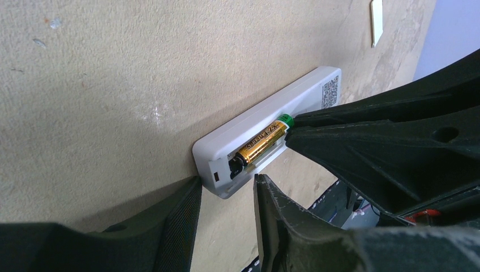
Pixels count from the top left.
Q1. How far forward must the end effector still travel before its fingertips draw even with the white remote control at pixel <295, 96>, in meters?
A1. approx. 0.054 meters

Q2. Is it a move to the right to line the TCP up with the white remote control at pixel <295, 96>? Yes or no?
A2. yes

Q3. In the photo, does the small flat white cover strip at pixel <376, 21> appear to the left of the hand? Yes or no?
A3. no

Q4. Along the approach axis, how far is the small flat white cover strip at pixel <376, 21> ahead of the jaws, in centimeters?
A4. approx. 20.9 centimeters

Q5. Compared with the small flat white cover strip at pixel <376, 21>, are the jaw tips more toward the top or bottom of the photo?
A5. bottom

